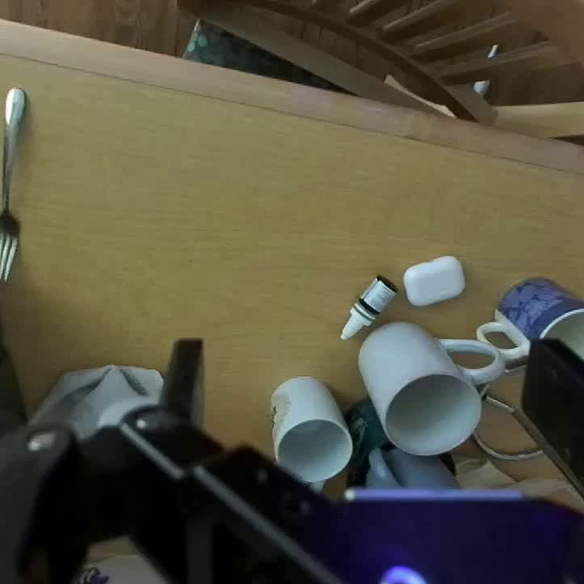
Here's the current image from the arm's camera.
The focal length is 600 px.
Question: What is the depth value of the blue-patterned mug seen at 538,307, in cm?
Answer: 55.8 centimetres

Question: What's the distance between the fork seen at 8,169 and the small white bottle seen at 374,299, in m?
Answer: 0.353 metres

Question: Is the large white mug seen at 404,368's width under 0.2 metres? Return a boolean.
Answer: true

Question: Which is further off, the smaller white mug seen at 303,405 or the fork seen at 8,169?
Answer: the smaller white mug

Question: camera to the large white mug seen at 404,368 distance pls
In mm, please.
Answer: 526 millimetres

